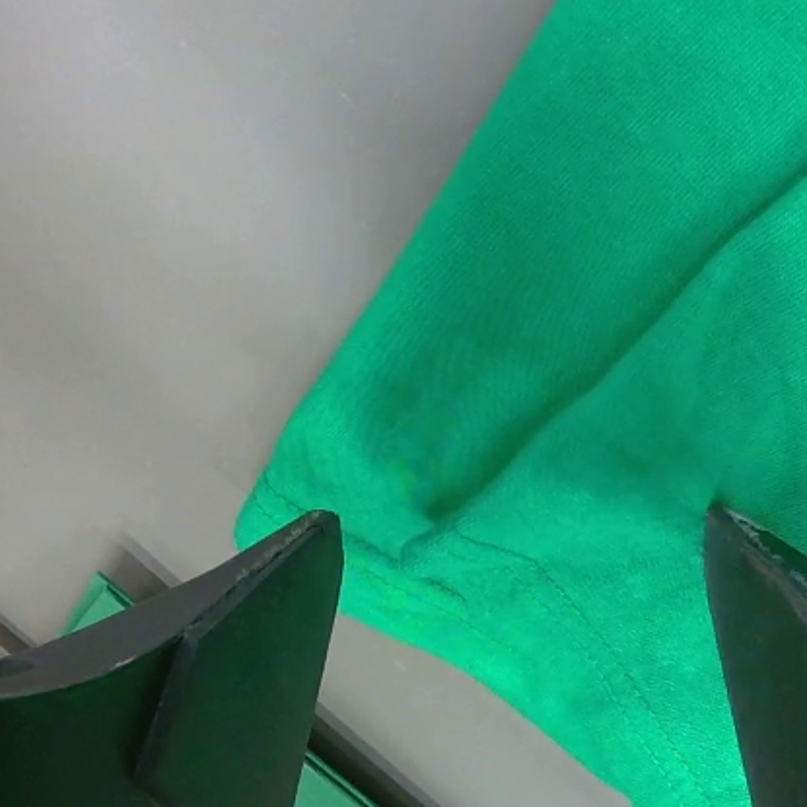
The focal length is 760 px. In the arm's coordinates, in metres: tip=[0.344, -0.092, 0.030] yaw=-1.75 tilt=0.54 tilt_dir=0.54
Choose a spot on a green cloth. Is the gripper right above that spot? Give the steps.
Green cloth: at (771, 245)
Where the gripper would land: (525, 521)
Gap right in the picture ~ 0.039 m
Gap up in the picture ~ 0.057 m
Picture right, in the arm's axes = (cos(yaw), sin(yaw)) = (cos(-1.75), sin(-1.75)) = (-0.178, -0.984)
Picture up, in the arm's axes = (-sin(yaw), cos(yaw)) = (0.984, -0.178)
Move = gap right * picture right + gap up * picture up = 0.039 * (-0.178, -0.984) + 0.057 * (0.984, -0.178) = (0.049, -0.049) m
New position = tip + move = (0.344, -0.092) + (0.049, -0.049) = (0.393, -0.141) m
Distance to move = sqrt(0.049**2 + (-0.049)**2) = 0.069 m
Lined up (within 0.02 m)? 0.069 >= 0.02, so no
